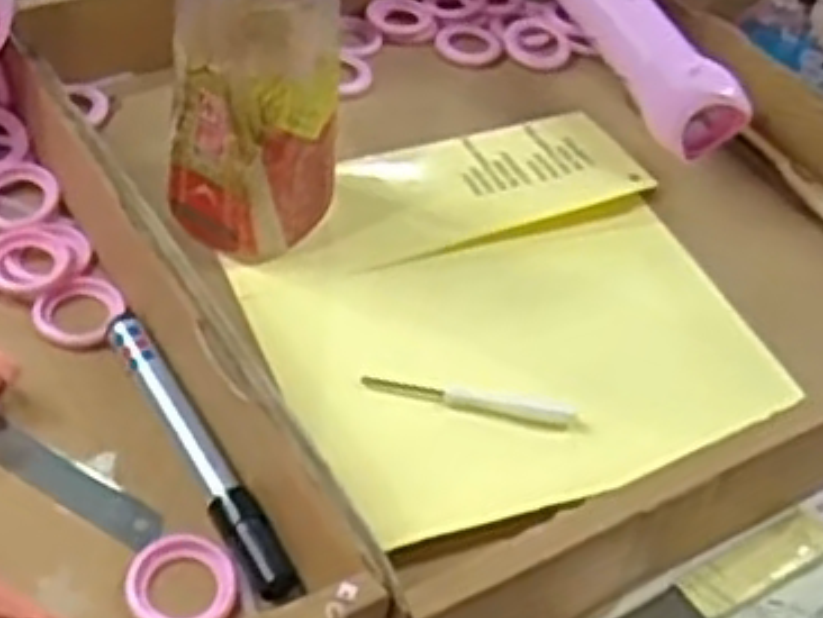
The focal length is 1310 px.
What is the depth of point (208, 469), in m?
0.48
